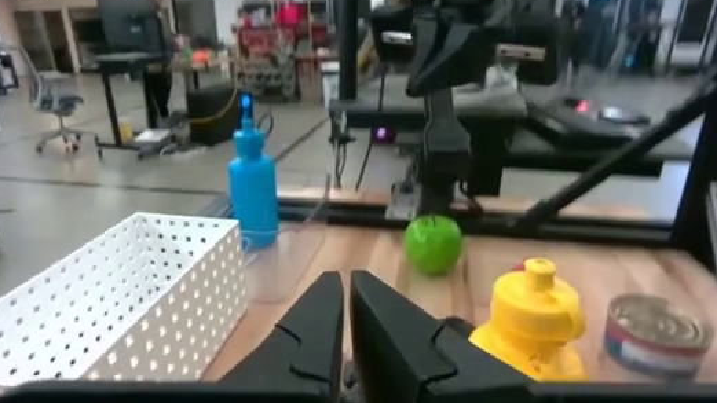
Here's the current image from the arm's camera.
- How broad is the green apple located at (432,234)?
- 7.5 cm
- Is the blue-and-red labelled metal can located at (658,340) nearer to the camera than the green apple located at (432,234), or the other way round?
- The blue-and-red labelled metal can
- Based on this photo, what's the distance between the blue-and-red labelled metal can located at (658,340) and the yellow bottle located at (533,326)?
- 27.2 cm
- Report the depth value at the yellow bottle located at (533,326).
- 24.9 cm
